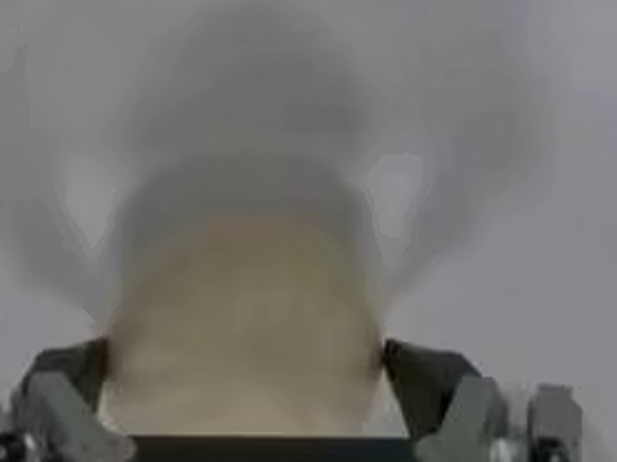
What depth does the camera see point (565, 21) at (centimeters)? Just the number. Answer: 25.9
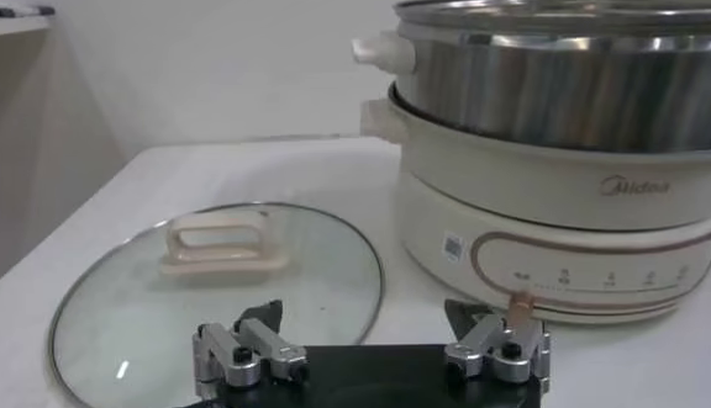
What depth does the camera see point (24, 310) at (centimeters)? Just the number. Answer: 34.7
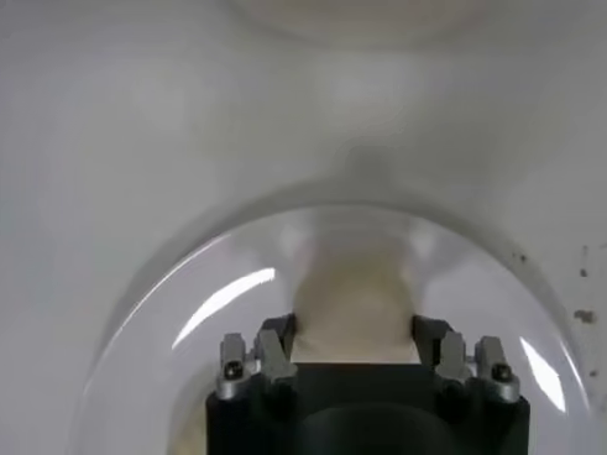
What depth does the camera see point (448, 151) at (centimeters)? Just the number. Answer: 27.5
